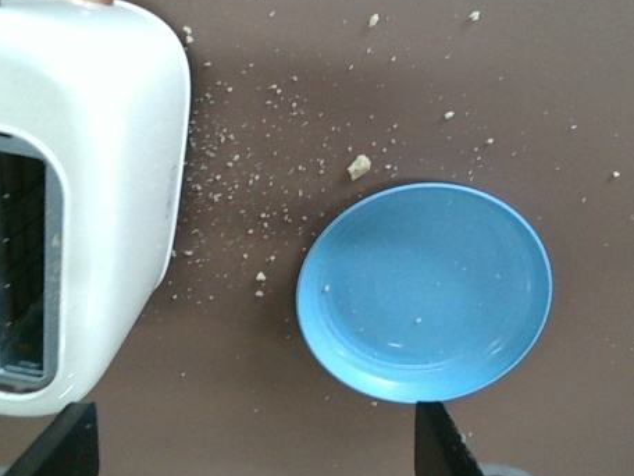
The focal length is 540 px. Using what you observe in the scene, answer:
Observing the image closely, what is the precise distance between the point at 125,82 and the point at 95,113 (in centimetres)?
2.9

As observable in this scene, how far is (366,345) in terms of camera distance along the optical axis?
1.539 feet

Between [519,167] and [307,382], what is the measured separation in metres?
0.257

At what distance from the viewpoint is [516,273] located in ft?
1.421

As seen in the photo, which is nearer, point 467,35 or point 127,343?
point 467,35

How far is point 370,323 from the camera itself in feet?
1.510

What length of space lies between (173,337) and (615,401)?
400 mm

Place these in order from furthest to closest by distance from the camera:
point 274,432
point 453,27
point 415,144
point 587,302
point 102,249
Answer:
point 274,432 > point 587,302 > point 415,144 > point 453,27 > point 102,249

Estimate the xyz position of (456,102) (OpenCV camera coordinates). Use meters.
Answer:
(0.100, -0.098, 0.387)

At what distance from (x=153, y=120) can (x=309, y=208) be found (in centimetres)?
15.8

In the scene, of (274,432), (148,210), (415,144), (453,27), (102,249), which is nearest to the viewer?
(102,249)

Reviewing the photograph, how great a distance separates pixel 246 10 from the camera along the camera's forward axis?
0.360 m

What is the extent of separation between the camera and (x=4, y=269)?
273mm

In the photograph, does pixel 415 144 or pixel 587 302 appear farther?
pixel 587 302

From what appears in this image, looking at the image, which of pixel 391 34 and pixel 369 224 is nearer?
pixel 391 34

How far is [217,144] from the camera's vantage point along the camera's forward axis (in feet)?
1.309

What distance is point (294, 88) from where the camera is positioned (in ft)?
1.254

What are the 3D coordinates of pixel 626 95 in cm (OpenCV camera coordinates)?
(22.0, -10.2, 38.7)

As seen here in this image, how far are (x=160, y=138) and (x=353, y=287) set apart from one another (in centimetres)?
20.6

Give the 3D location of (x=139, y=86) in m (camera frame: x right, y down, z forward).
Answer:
(-0.092, -0.078, 0.271)

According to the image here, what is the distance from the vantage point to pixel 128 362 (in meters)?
0.484

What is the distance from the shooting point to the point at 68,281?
0.262 m

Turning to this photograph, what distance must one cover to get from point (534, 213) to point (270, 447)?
32.3 cm
